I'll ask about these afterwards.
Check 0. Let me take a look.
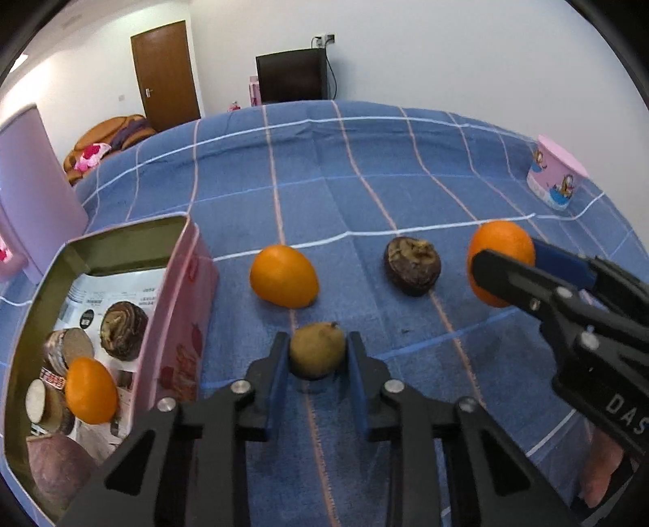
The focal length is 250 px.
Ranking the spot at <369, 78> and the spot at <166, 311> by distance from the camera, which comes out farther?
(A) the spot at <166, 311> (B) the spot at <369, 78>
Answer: (B) the spot at <369, 78>
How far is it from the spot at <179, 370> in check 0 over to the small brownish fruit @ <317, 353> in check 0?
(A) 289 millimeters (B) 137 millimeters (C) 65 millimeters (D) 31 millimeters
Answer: (C) 65 millimeters
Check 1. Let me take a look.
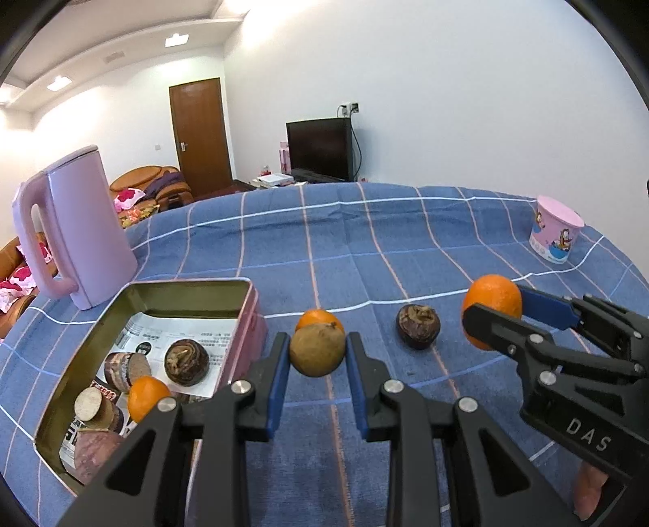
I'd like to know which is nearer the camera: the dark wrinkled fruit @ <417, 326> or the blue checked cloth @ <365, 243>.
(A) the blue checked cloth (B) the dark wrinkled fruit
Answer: (B) the dark wrinkled fruit
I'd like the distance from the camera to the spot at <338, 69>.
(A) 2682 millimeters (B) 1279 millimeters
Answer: (B) 1279 millimeters
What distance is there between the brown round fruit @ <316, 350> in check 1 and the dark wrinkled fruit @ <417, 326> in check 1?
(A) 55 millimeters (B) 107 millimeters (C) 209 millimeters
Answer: (B) 107 millimeters
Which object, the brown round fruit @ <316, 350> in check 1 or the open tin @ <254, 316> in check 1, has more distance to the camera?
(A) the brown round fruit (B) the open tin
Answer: (B) the open tin
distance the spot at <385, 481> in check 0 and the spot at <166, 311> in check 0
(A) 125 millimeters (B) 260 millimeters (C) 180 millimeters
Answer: (A) 125 millimeters
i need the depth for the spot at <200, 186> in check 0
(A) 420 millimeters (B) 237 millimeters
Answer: (B) 237 millimeters
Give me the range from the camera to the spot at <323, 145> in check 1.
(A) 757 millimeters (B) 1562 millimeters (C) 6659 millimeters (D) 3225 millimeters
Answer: (B) 1562 millimeters
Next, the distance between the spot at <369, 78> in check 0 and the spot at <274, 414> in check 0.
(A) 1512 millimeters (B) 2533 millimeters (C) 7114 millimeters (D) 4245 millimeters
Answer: (A) 1512 millimeters
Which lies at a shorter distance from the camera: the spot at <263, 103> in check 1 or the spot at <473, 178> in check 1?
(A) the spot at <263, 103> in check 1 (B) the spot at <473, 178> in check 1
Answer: (B) the spot at <473, 178> in check 1
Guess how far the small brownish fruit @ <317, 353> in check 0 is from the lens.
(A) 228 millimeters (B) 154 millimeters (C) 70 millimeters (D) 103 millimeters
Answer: (D) 103 millimeters
